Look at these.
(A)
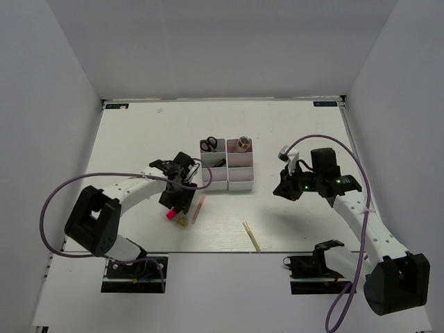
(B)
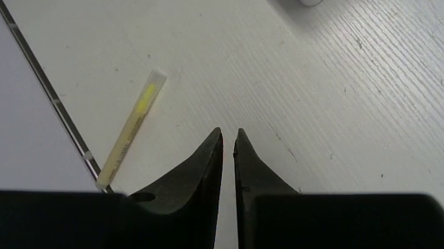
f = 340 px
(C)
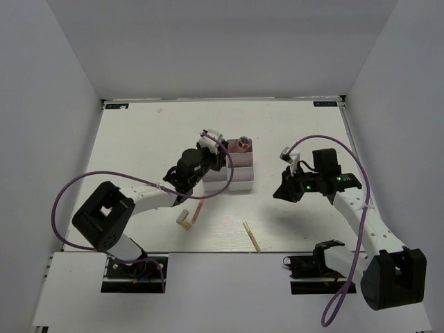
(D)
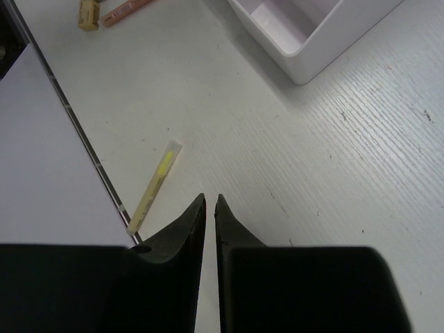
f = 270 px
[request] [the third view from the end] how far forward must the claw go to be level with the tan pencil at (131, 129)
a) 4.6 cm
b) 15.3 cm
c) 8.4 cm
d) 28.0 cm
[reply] c
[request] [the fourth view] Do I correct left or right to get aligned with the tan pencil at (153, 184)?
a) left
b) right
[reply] a
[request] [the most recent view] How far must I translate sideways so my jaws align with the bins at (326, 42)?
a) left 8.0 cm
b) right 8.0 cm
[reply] b
